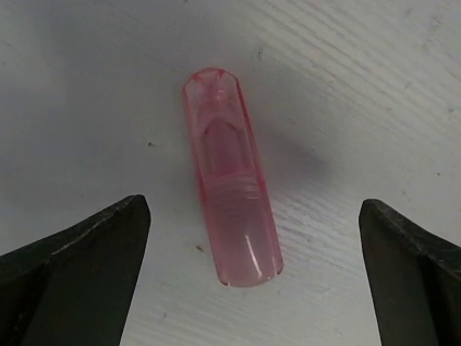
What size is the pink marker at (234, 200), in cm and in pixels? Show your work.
True size ≈ 8.8 cm
Endpoints: (206, 68), (253, 285)
Size in the image = √((253 - 206)² + (285 - 68)²) = 222 px
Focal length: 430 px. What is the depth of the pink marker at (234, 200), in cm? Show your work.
Distance = focal length · true size / size in the image = 430 · 8.8 / 222 = 17.0 cm
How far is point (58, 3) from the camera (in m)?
0.142
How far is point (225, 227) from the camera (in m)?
0.162
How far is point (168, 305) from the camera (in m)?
0.183
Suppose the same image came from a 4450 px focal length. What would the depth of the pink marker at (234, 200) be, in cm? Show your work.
Distance = focal length · true size / size in the image = 4450 · 8.8 / 222 = 176.4 cm
